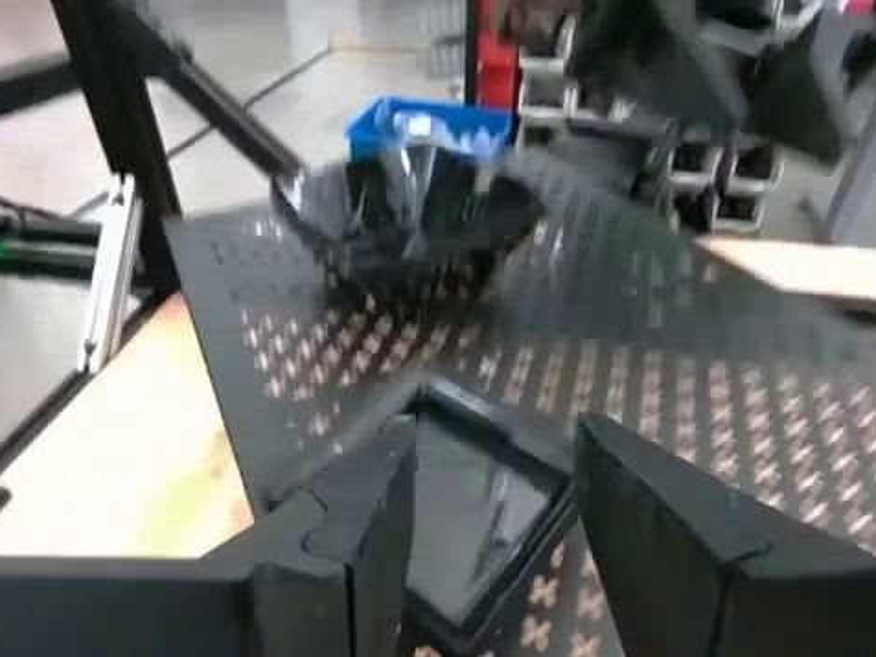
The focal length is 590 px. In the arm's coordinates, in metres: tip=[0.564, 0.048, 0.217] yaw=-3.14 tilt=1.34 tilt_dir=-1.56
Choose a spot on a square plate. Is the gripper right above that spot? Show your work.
Square plate: pixel (475, 525)
Going straight down, the gripper lands at: (482, 613)
Offset right in the image ≈ 0.000 m
Offset up in the image ≈ 0.026 m
Image right, in the arm's axes = (cos(yaw), sin(yaw)) = (cos(-3.14), sin(-3.14)) = (-1.000, -0.002)
Image up, in the arm's axes = (-sin(yaw), cos(yaw)) = (0.002, -1.000)
Move = offset right × image right + offset up × image up = 0.000 × (-1.000, -0.002) + 0.026 × (0.002, -1.000) = (0.000, -0.026) m
New position = tip + move = (0.564, 0.048) + (0.000, -0.026) = (0.564, 0.022) m
Distance to move = √(0.000² + (-0.026)²) = 0.026 m
Lined up (within 0.02 m)? 0.026 ≥ 0.02, so no
